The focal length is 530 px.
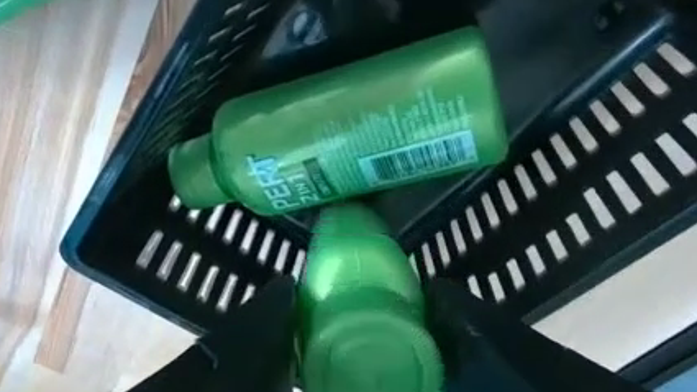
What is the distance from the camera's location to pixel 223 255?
0.170 m

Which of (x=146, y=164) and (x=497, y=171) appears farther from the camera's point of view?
(x=497, y=171)

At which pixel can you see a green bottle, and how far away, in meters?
(366, 327), 0.082 meters

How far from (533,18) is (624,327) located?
0.138 metres

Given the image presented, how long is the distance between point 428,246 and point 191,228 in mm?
82

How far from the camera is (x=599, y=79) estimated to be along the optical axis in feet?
0.512

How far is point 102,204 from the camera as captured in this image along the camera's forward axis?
128 mm

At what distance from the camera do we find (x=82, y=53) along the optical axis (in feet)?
0.535

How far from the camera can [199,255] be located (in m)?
0.163

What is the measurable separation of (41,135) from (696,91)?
196 millimetres

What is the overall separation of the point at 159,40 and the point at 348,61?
2.28 inches

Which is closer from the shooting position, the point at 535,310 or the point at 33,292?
the point at 535,310

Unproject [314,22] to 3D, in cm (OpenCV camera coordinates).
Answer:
(-1.0, -5.0, 15.4)

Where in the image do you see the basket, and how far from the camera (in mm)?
(569, 199), 146 mm

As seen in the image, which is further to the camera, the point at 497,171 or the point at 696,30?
the point at 497,171

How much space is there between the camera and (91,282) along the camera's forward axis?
0.730 ft

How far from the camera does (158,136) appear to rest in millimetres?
127

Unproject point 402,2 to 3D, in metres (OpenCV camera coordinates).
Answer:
(0.015, -0.053, 0.150)

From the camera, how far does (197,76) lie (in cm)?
12.0
